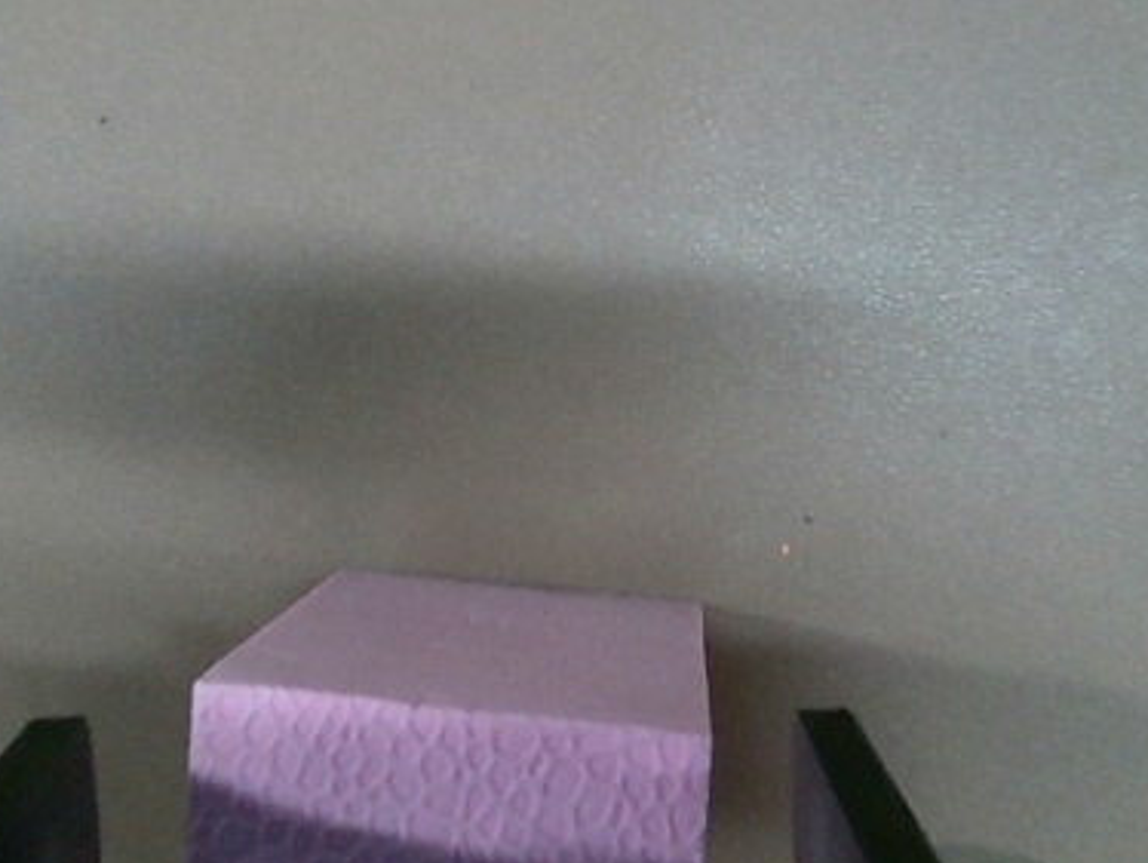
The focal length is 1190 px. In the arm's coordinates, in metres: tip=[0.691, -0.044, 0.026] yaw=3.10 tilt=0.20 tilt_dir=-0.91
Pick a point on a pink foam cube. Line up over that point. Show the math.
Pink foam cube: pixel (452, 800)
Going straight down, the gripper lands at: (447, 729)
Error right in the image ≈ 0.006 m
Error up in the image ≈ 0.001 m
Image right, in the arm's axes = (cos(yaw), sin(yaw)) = (cos(3.10), sin(3.10)) = (-0.999, 0.042)
Image up, in the arm's axes = (-sin(yaw), cos(yaw)) = (-0.042, -0.999)
Move = error right × image right + error up × image up = 0.006 × (-0.999, 0.042) + 0.001 × (-0.042, -0.999) = (-0.006, -0.001) m
Goal = tip + move = (0.691, -0.044) + (-0.006, -0.001) = (0.685, -0.045) m
Distance to move = √((-0.006)² + (-0.001)²) = 0.006 m
Lined up before moving (within 0.02 m)? 0.006 < 0.02, so yes
